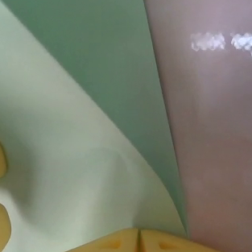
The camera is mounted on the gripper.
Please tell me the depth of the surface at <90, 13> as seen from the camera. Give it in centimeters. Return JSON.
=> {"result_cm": 8}
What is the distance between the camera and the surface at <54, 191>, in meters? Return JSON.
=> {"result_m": 0.10}
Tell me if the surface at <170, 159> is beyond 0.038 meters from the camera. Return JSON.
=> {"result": true}
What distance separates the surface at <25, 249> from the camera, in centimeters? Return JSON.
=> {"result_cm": 12}
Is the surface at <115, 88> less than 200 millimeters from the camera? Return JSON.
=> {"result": true}
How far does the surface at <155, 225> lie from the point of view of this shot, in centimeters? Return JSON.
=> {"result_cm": 9}
